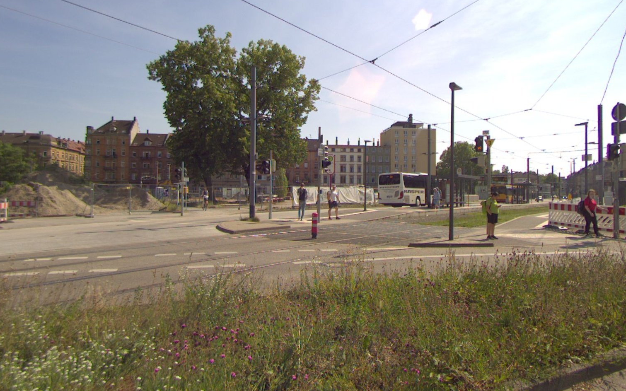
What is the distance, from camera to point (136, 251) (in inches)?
384

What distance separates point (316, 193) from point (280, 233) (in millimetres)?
25016

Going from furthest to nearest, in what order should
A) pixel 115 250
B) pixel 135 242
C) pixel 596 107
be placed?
pixel 596 107
pixel 135 242
pixel 115 250

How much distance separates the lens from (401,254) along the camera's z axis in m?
9.44

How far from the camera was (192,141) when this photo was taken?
49336 millimetres

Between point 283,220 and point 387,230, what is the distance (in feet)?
17.2

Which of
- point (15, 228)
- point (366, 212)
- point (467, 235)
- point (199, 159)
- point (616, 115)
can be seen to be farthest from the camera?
point (199, 159)

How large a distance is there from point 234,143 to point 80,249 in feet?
133

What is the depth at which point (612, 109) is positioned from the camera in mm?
14695

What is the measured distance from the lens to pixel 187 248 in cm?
1030

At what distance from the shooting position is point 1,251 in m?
9.32

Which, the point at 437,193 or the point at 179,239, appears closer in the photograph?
the point at 179,239

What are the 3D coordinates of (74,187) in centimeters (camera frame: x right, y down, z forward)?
(-2177, -66, 3642)

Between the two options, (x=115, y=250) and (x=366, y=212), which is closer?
(x=115, y=250)

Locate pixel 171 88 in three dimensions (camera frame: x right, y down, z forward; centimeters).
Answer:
(-1729, -1253, 4885)

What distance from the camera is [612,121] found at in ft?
48.5

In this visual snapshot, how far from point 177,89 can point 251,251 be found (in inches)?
1681

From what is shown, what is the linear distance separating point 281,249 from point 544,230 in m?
10.7

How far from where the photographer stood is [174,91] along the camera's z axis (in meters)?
47.2

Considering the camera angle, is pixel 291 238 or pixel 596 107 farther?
pixel 596 107

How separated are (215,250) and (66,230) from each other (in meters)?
8.48

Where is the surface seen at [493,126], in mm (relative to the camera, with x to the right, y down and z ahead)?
(6580, -2421, 15061)

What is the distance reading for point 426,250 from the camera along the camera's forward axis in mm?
10021
